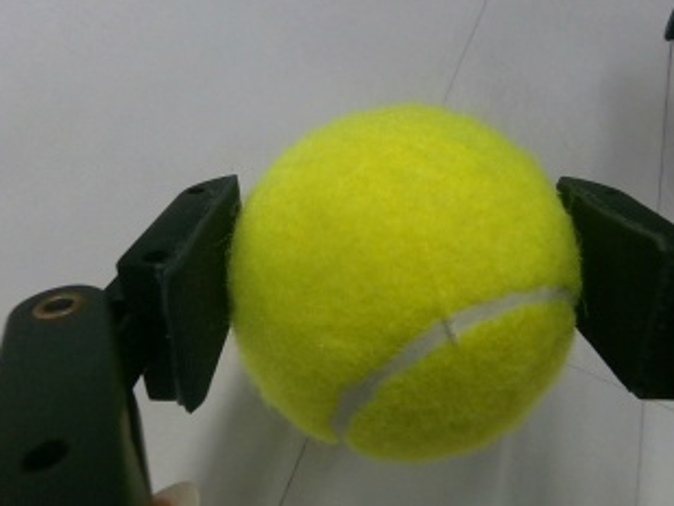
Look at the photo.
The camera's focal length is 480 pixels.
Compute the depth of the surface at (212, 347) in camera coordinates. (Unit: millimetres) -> around 86 mm
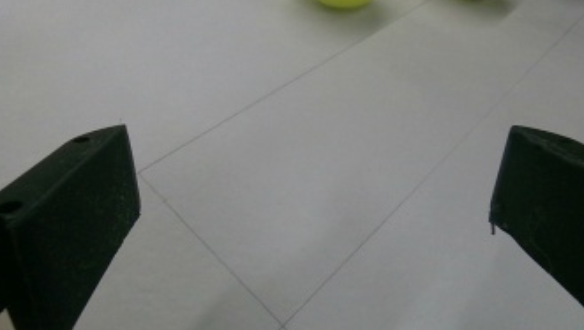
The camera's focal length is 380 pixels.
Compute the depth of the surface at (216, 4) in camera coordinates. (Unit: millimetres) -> around 262 mm
